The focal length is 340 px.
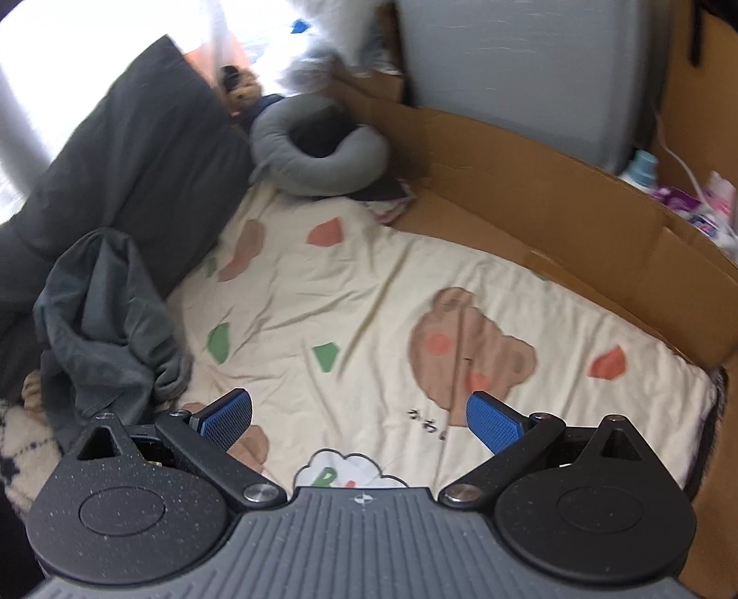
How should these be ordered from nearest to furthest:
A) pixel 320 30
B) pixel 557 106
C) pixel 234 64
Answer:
pixel 557 106 → pixel 320 30 → pixel 234 64

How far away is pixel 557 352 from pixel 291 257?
1.623 feet

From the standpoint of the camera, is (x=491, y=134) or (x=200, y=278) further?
(x=200, y=278)

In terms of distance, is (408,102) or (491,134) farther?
(408,102)

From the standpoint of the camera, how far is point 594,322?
48.0cm

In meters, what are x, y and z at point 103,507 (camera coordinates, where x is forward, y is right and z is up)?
(0.041, -0.048, -0.035)

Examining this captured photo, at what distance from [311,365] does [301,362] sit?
0.71 inches

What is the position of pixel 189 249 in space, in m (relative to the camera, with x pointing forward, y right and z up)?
(0.661, -0.384, 0.140)

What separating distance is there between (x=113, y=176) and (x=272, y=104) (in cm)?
38.2

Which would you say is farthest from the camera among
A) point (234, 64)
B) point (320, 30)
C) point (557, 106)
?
point (234, 64)

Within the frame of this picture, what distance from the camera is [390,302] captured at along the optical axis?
56.8 centimetres

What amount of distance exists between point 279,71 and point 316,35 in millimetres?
120

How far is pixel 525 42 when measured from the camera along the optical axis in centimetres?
36.2

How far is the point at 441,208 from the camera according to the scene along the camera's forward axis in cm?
71.5

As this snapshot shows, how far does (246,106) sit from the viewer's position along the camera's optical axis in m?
0.650

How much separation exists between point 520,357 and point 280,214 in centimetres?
52.4

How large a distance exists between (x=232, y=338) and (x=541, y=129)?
2.135ft

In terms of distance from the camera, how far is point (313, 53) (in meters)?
0.555

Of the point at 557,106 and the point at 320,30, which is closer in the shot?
the point at 557,106

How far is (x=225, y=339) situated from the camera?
0.575 meters

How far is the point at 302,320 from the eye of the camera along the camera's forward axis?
581mm

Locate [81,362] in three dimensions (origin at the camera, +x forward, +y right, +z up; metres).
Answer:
(0.407, -0.463, -0.079)

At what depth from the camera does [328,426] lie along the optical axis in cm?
47.1
